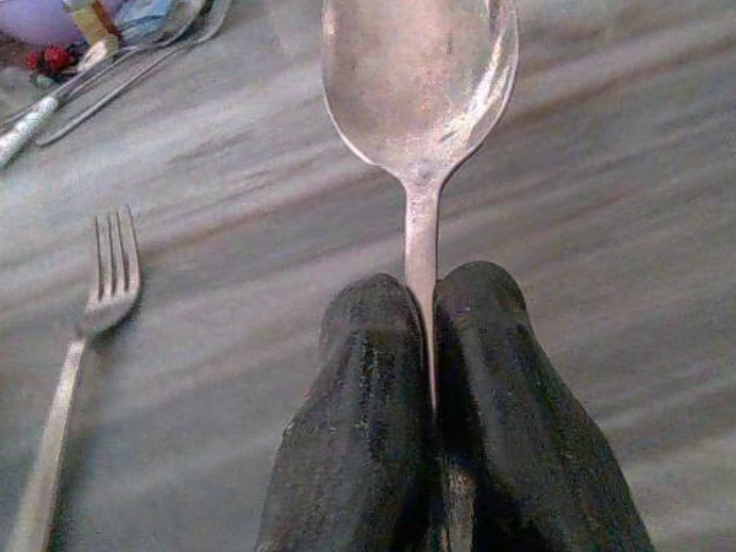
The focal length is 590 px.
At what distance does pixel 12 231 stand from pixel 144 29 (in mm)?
226

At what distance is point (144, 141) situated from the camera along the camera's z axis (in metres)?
0.318

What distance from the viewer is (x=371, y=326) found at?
7.9 cm

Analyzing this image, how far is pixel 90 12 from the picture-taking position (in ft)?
1.429

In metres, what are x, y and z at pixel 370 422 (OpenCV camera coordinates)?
(0.000, 0.016, 0.064)

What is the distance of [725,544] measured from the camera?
0.109 metres

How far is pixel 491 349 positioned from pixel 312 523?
3.0cm

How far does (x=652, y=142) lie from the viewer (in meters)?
0.188

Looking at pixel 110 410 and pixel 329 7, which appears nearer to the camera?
pixel 329 7

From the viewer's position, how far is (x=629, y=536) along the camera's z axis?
5.7 centimetres

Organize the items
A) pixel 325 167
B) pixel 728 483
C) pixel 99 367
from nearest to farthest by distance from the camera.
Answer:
1. pixel 728 483
2. pixel 99 367
3. pixel 325 167

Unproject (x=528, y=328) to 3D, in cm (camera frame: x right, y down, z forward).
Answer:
(2.2, 0.7, 8.0)

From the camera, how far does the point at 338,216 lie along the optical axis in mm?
212

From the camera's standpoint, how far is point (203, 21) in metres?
0.414

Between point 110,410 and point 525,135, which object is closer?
point 110,410

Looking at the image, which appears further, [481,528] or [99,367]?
[99,367]

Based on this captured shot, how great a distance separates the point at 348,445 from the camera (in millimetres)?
61

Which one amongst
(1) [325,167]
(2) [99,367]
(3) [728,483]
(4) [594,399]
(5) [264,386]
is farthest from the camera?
(1) [325,167]

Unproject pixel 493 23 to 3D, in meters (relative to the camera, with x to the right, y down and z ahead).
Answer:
(0.026, -0.053, 0.121)

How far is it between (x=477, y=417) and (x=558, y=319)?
9.5 cm

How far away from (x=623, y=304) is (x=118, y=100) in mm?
341

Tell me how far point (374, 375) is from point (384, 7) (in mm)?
91

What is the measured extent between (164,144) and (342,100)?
0.673 ft
